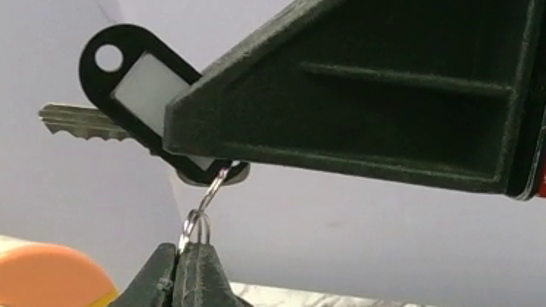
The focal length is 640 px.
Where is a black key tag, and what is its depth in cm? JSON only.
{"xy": [135, 75], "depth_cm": 15.0}
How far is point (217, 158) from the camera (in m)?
0.153
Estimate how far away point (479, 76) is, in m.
0.150
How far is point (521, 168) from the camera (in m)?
0.144
